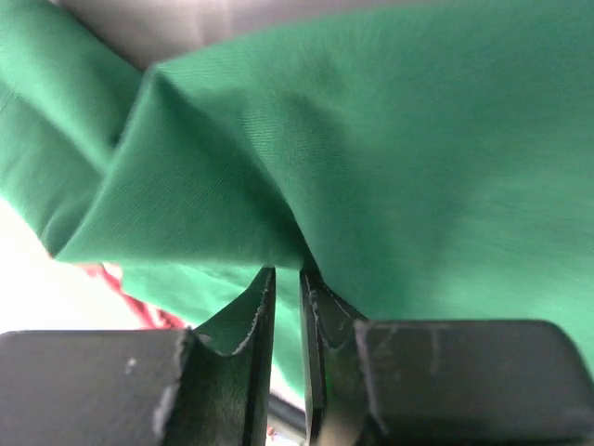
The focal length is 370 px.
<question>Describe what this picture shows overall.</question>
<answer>A close-up view shows a green cloth, folded and bunched, with two dark gripper fingers at the bottom of the picture. Part of something red and white shows at the lower left beside a bright white area, and a greyish surface is visible along the top.</answer>
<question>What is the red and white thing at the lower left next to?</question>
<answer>It is next to the green cloth, just below its folded edge.</answer>
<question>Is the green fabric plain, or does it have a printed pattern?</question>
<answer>The green fabric looks plain, with no printed pattern visible, only folds and shading.</answer>
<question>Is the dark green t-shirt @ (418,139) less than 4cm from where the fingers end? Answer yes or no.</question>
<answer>No.</answer>
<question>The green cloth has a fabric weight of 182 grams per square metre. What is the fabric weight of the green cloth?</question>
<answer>The green cloth has a fabric weight of 182 grams per square metre.</answer>
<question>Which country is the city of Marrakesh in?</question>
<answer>Morocco</answer>
